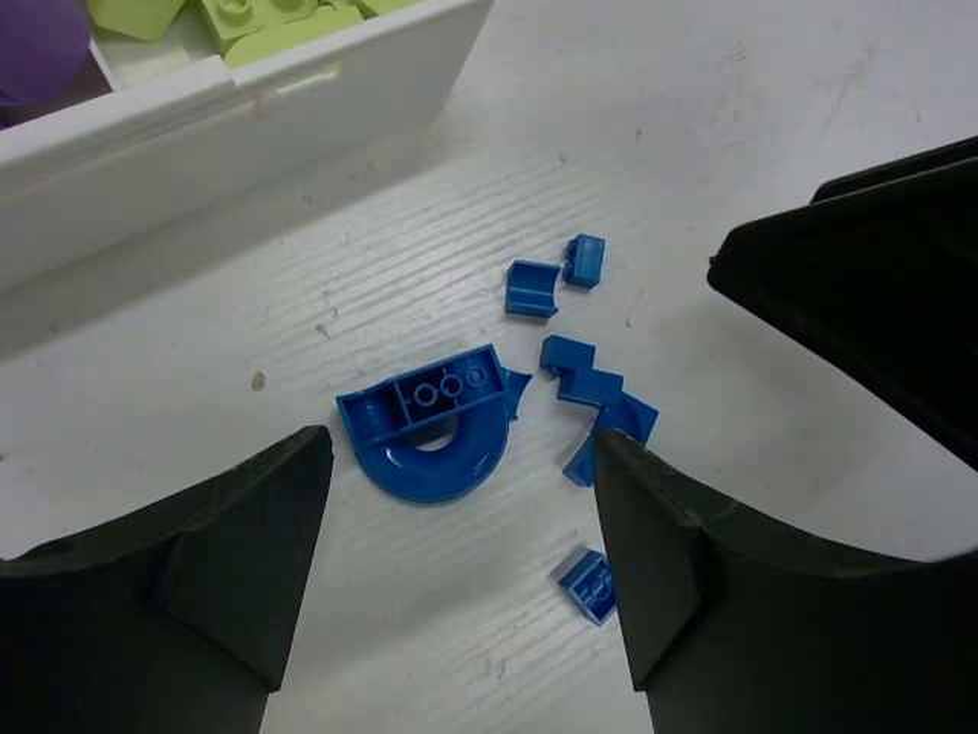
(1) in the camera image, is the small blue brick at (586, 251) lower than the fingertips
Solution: no
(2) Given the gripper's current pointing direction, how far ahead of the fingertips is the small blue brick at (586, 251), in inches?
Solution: 3.1 inches
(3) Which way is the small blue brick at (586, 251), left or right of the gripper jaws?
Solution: right
